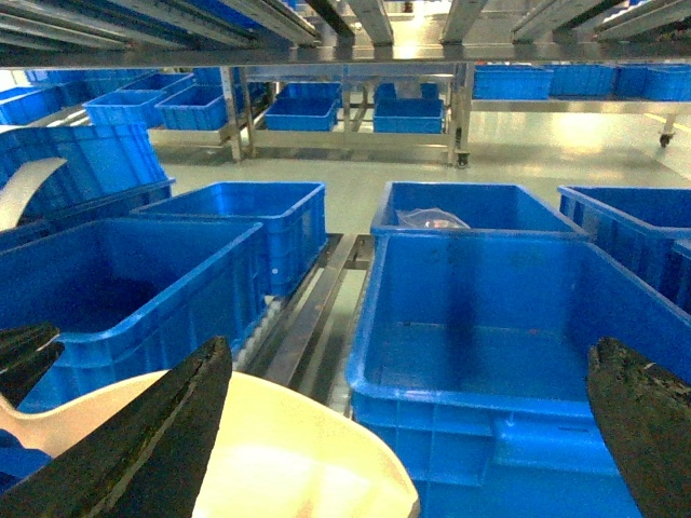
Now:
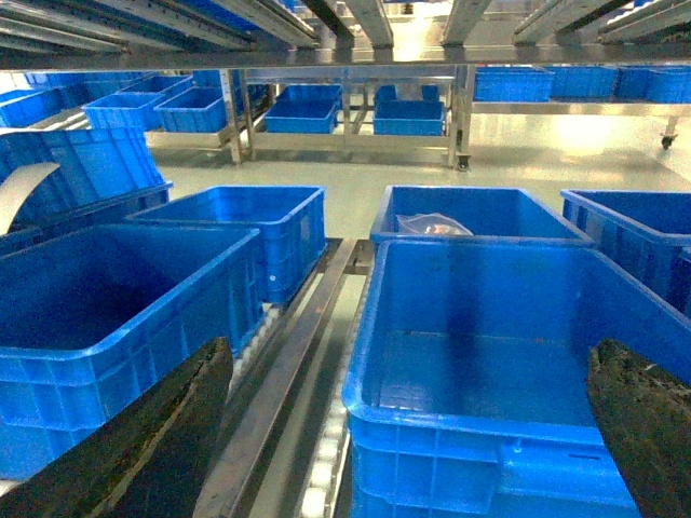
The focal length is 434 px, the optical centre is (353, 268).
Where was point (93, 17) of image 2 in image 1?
[99, 15]
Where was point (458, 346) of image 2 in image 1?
[456, 337]
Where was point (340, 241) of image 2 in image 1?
[341, 236]
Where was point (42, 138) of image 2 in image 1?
[48, 134]
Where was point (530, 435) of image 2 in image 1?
[522, 409]
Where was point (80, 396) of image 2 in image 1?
[97, 377]
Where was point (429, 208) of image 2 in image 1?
[428, 204]
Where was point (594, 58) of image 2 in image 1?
[591, 56]
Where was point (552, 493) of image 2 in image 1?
[543, 463]
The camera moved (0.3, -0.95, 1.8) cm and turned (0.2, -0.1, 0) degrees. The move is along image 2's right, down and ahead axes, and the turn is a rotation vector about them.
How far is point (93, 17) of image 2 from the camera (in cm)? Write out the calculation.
Match in image 1: (99, 15)
Lens distortion: small
With the camera's turn undone = (99, 15) rotated by (-0.2, 0.1, 0) degrees = (101, 17)
Shift in x = 101 - 93 = 8 px, too small to triangulate
Depth ~ 59.9 cm
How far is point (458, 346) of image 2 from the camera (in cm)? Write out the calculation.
Match in image 1: (456, 337)
Lens distortion: small
With the camera's turn undone = (456, 337) rotated by (-0.2, 0.1, 0) degrees = (457, 339)
Shift in y = 339 - 346 = -7 px, too small to triangulate
Depth ~ 69.5 cm
